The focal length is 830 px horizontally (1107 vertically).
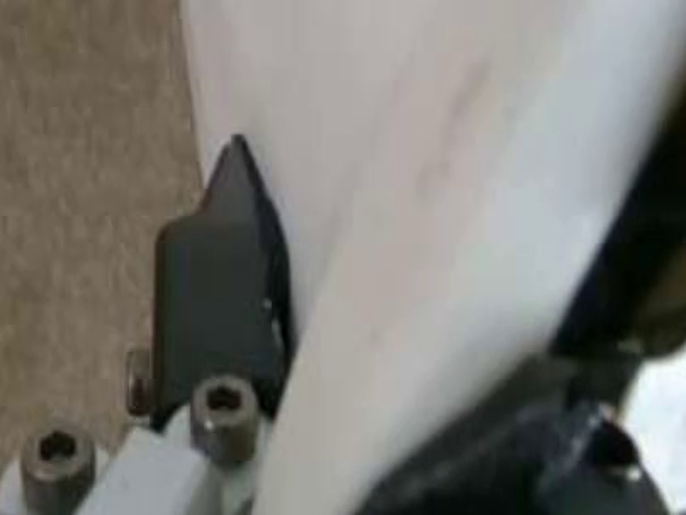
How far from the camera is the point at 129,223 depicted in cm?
41.7

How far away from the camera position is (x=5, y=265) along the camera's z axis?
0.373 m

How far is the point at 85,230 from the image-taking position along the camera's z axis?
0.401 metres

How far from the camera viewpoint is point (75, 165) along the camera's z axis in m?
0.404

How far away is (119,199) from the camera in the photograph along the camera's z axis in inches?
16.37

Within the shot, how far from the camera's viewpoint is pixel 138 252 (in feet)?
1.374

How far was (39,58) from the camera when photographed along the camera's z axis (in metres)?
0.401

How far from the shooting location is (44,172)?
0.393 metres

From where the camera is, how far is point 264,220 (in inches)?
4.43
